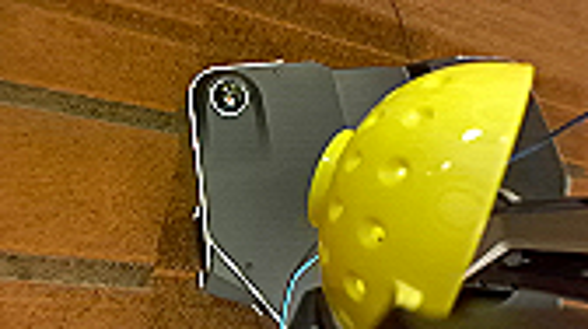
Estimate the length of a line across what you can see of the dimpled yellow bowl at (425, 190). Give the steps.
Actual span ≈ 4.0 cm
Edges: (338, 161), (488, 211)
Apparent span = √((488 − 338)² + (211 − 161)²) = 158 px
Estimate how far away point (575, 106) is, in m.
1.085
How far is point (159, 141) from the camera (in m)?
0.691
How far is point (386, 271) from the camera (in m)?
0.078
